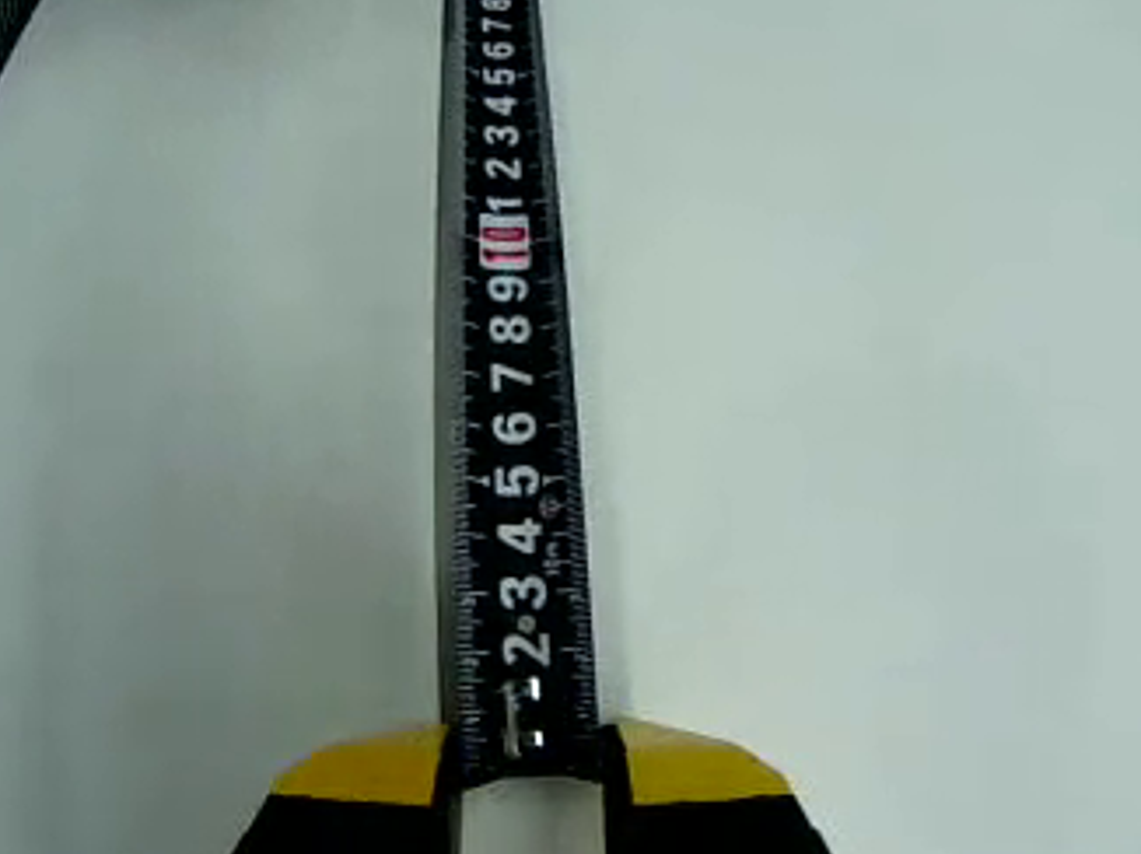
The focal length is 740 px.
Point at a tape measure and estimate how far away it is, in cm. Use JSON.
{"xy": [516, 638], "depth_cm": 11.8}
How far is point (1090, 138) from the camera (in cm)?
17.9
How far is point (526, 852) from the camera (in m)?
0.118
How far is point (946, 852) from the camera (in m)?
0.112
